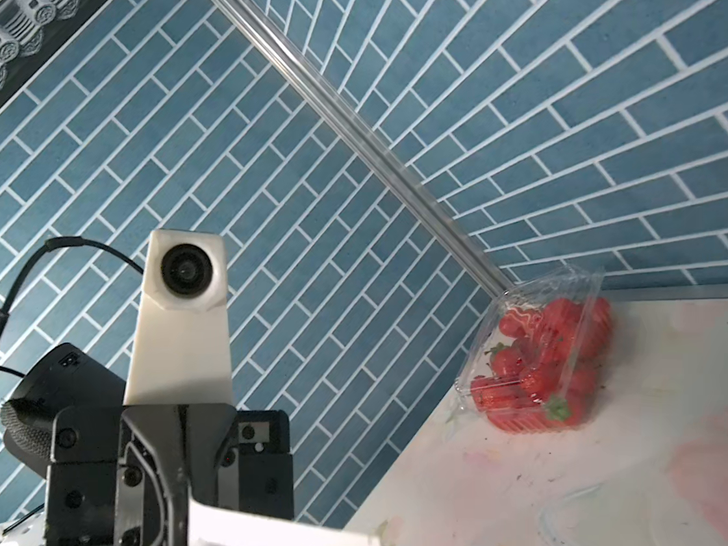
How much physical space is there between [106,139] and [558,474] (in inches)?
29.90

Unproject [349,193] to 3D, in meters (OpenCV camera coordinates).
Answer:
(-0.031, -0.127, 0.794)

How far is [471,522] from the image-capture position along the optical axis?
1.687 ft

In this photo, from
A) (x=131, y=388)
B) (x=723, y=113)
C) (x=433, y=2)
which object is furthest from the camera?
(x=433, y=2)

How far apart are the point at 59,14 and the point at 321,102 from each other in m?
0.434

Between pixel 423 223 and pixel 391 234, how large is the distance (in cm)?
6.1

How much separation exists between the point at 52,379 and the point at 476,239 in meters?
0.701

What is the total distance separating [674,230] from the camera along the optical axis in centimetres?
54.1

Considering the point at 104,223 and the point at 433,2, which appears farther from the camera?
the point at 104,223

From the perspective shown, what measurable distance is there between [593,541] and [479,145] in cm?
45.0

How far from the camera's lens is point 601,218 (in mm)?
596

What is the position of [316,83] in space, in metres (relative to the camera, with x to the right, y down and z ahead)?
(-0.086, -0.294, 0.770)

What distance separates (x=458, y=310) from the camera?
2.767 ft

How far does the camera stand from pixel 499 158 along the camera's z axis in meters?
0.634

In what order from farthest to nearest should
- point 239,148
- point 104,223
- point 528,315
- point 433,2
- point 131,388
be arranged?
point 239,148
point 104,223
point 528,315
point 433,2
point 131,388

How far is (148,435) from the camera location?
5.48 inches

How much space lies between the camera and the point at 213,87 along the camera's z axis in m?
0.734

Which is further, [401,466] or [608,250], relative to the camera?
[401,466]

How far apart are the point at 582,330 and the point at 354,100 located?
473mm

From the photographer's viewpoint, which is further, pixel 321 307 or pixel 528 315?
pixel 321 307

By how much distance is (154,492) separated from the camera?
13.8 centimetres

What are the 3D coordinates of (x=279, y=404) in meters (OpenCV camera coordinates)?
(-0.147, 0.212, 0.725)

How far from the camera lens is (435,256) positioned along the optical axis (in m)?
0.837
